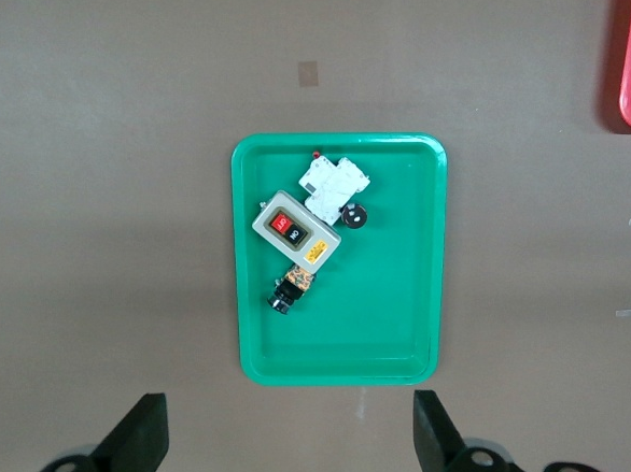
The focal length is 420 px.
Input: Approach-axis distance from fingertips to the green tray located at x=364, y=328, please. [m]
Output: 0.408
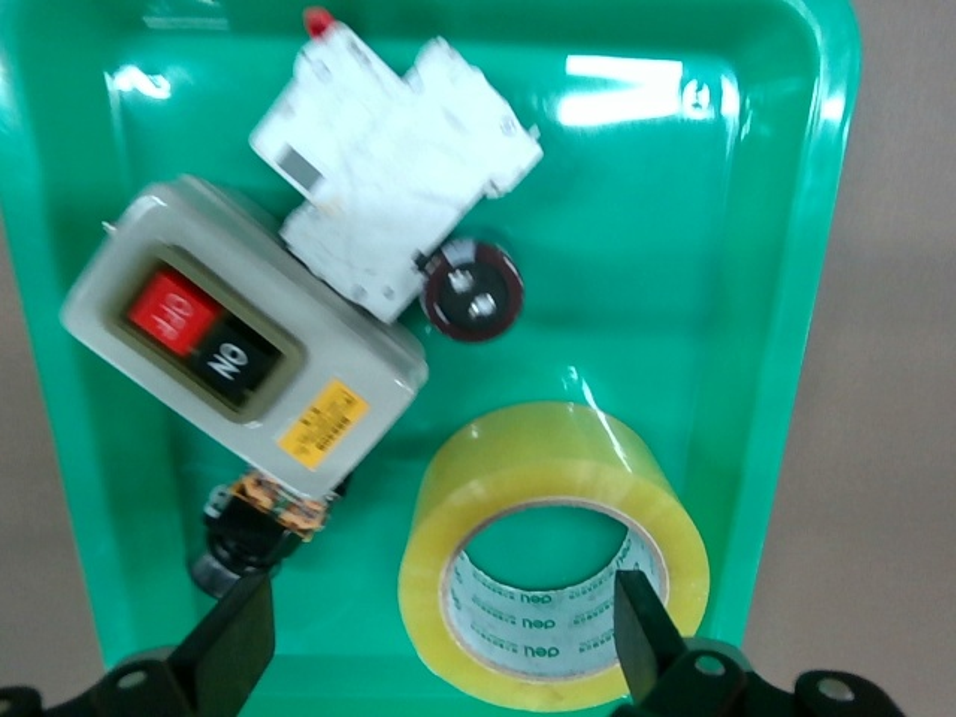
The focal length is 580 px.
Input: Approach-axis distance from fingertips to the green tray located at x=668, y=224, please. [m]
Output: 0.058
